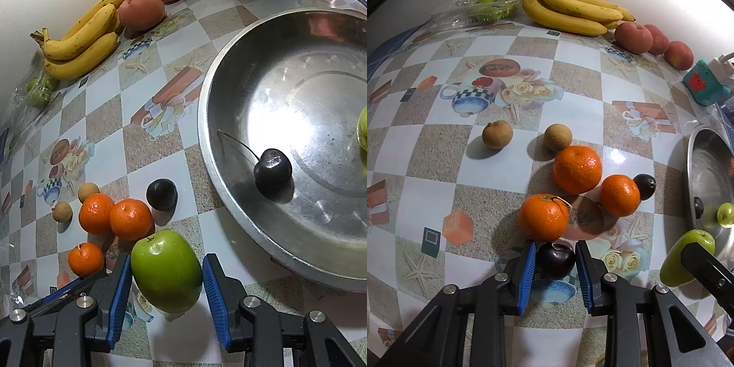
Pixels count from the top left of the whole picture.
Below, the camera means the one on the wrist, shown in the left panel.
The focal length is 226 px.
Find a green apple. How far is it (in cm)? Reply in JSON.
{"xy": [166, 274], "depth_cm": 10.5}
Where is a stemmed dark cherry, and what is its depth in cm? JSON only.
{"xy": [272, 169], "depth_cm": 13.7}
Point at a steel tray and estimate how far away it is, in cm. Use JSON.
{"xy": [240, 58], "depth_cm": 16.0}
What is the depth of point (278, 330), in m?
0.059
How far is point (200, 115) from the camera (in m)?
0.160
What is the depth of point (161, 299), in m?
0.109
